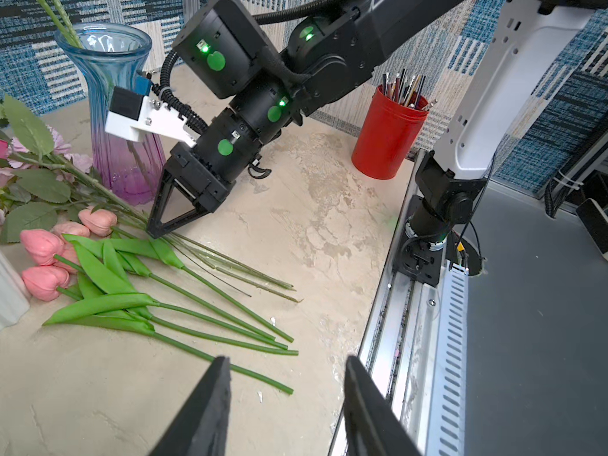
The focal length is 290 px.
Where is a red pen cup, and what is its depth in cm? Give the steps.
Position in the image: (394, 122)
Opposite edges: (373, 177), (400, 105)
Size in the image = √((400 − 373)² + (177 − 105)²) = 77 px
True size ≈ 14.9 cm
Depth = focal length × true size ÷ size in the image = 290 × 14.9 ÷ 77 = 56.1 cm
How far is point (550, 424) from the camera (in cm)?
34.3
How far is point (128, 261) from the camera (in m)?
0.37
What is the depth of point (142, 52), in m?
0.34
